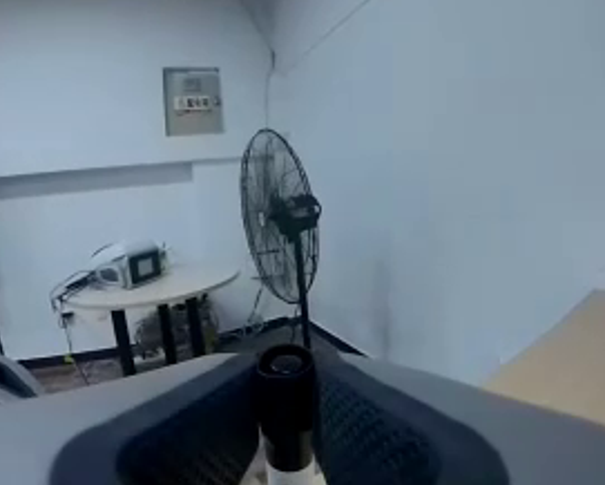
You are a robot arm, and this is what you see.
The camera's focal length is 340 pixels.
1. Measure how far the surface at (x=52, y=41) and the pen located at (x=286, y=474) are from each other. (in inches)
approx 113.8 inches
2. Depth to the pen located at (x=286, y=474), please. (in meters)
Around 0.111 meters.
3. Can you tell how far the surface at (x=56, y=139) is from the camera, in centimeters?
Roughly 193.4 centimeters.
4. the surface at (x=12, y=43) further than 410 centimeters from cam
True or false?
false
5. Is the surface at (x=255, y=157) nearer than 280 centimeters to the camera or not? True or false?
true
